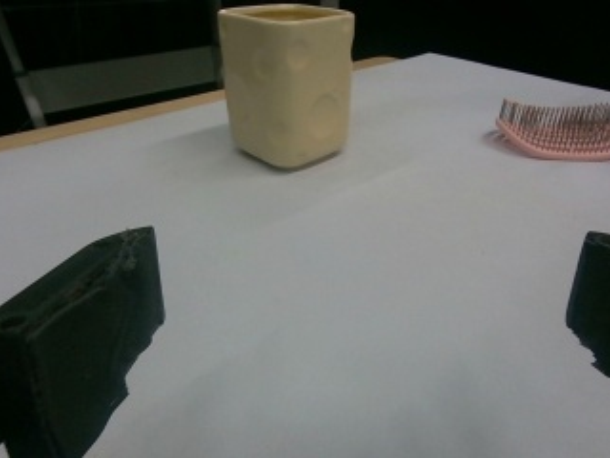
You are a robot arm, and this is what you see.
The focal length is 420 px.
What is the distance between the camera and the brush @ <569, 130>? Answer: Approx. 36.1 cm.
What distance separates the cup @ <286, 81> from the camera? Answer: Approx. 28.7 cm.
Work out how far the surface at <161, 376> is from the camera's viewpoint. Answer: Approx. 17.9 cm.
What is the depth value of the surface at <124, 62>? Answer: Approx. 162.3 cm.
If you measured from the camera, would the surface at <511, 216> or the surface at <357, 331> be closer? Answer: The surface at <357, 331>.
